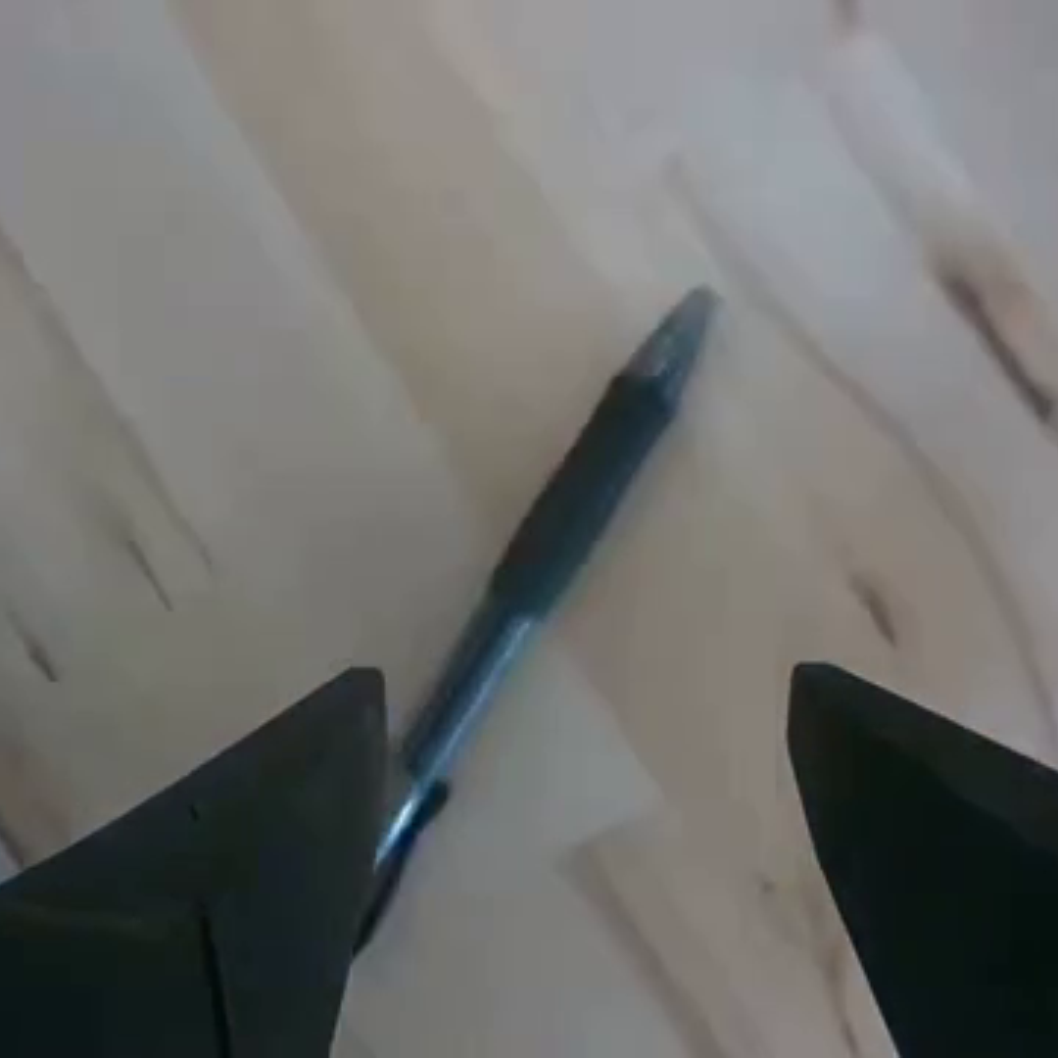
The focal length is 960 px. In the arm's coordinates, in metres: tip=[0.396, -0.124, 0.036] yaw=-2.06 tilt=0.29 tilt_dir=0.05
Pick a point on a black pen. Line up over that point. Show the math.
Black pen: pixel (562, 527)
Spot straight below the gripper: (605, 617)
Gap right in the image: about -0.007 m
Gap up in the image: about 0.015 m
Image right, in the arm's axes = (cos(yaw), sin(yaw)) = (cos(-2.06), sin(-2.06)) = (-0.470, -0.883)
Image up, in the arm's axes = (-sin(yaw), cos(yaw)) = (0.883, -0.470)
Move = gap right * image right + gap up * image up = -0.007 * (-0.470, -0.883) + 0.015 * (0.883, -0.470) = (0.017, -0.001) m
Target = tip + move = (0.396, -0.124) + (0.017, -0.001) = (0.413, -0.125) m
Length of the move = sqrt(0.017^2 + (-0.001)^2) = 0.017 m
Already lined up (within 0.02 m)? 0.017 < 0.02, so yes
